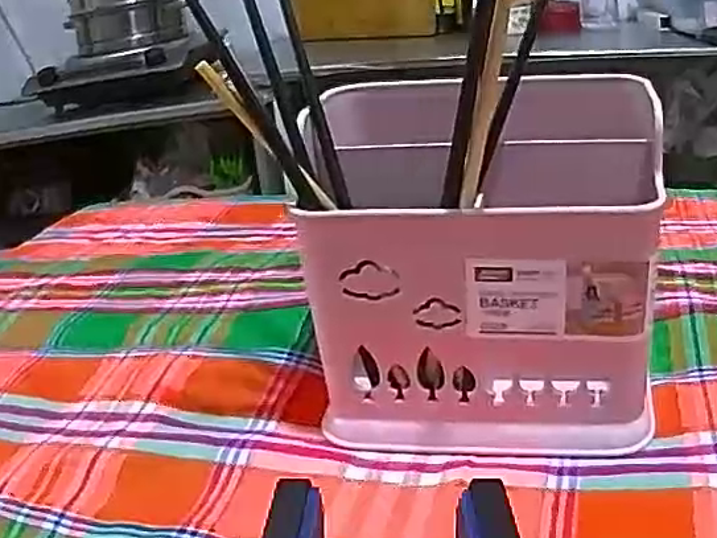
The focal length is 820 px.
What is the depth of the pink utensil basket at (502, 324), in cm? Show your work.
True size ≈ 14.0 cm
Edges: (301, 265), (654, 265)
Apparent size = 654 − 301 = 353 px
Depth = focal length × true size ÷ apparent size = 820 × 14.0 ÷ 353 = 32.5 cm
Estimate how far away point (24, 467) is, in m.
0.357
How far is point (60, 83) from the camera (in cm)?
140.2
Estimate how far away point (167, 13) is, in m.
1.508
